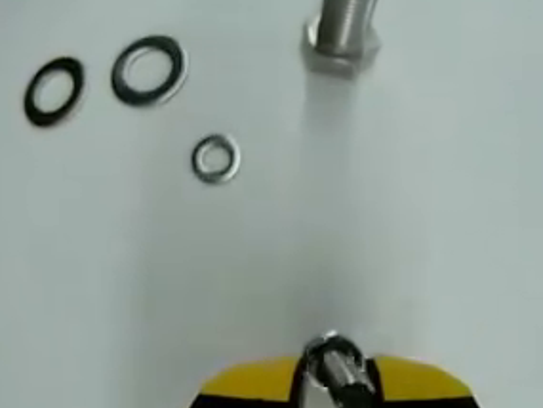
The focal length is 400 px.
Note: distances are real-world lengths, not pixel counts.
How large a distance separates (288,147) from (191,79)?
0.05 metres

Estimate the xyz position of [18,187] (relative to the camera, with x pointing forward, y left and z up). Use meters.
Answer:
(0.154, 0.113, 0.005)

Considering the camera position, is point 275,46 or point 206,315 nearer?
point 206,315

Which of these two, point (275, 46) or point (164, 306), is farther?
point (275, 46)

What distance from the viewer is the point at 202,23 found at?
0.17 meters

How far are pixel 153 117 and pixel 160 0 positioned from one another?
0.06 meters

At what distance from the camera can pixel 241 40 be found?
0.17 meters

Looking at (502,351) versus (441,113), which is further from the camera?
(441,113)

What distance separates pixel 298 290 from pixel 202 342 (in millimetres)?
40

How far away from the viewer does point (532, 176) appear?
0.15 metres

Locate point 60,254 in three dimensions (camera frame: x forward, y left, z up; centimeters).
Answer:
(14.8, 8.6, -2.1)

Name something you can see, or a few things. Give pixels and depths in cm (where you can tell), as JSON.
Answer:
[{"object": "small washer", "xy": [212, 157], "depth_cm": 15.4}, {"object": "small bolt", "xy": [340, 376]}]

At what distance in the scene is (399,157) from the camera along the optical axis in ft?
0.50

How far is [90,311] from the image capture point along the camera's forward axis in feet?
0.47

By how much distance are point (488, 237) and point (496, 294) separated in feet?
0.08

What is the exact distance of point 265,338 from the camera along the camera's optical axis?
0.14 metres

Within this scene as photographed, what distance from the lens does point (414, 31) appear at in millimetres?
165

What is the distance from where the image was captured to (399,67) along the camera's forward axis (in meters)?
0.16
